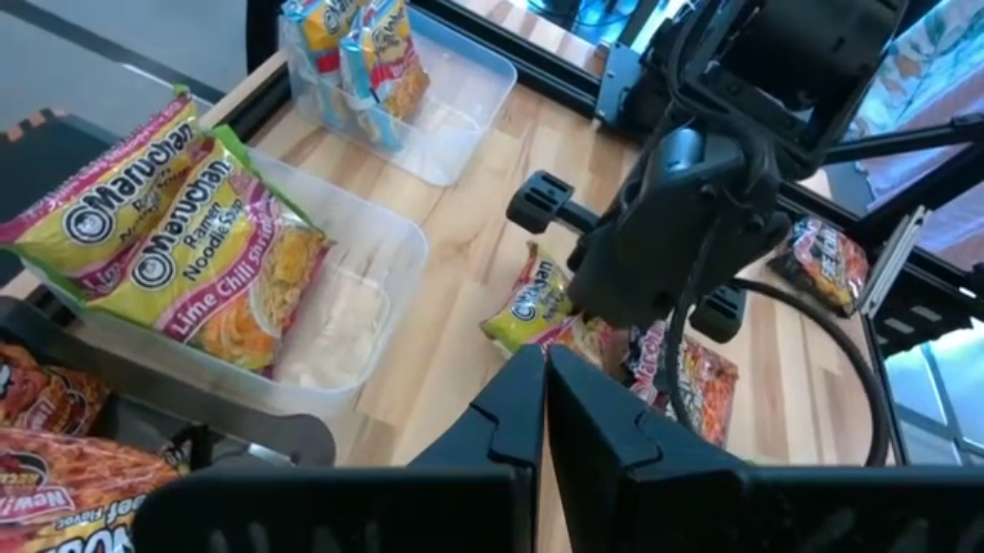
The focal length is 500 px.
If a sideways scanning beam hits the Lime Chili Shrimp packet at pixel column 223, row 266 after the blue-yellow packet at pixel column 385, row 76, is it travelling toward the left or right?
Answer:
left
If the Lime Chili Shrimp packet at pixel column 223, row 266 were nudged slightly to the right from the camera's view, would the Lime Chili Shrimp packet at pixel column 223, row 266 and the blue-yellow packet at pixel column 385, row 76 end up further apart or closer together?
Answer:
closer together
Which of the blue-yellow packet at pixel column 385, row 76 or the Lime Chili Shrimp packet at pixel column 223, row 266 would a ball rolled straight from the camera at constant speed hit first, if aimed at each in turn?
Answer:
the Lime Chili Shrimp packet
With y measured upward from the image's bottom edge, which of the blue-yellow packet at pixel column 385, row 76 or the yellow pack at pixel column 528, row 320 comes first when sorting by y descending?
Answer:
the blue-yellow packet
